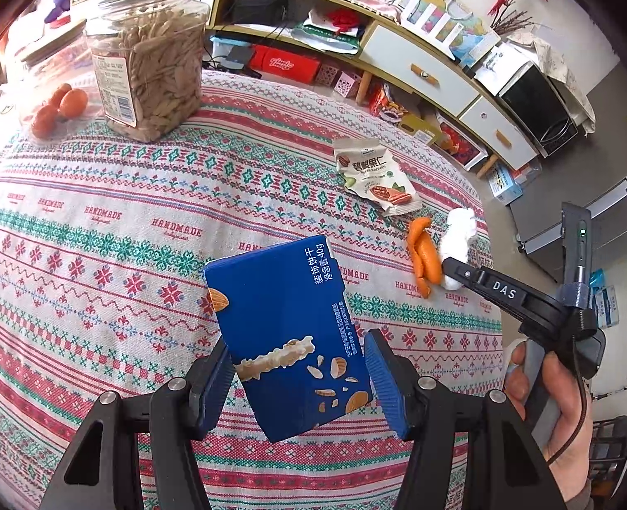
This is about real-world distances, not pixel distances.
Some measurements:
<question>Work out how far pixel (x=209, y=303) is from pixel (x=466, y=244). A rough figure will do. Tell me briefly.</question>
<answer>Roughly 26 cm in a straight line.</answer>
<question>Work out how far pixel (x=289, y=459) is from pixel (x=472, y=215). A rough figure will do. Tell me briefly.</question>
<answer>Roughly 30 cm in a straight line.</answer>
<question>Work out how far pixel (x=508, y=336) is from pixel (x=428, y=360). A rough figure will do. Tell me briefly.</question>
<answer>Roughly 99 cm in a straight line.</answer>
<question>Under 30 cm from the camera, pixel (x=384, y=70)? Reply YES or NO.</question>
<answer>NO</answer>
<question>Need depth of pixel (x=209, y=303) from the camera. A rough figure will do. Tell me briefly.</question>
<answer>18 cm, roughly.</answer>
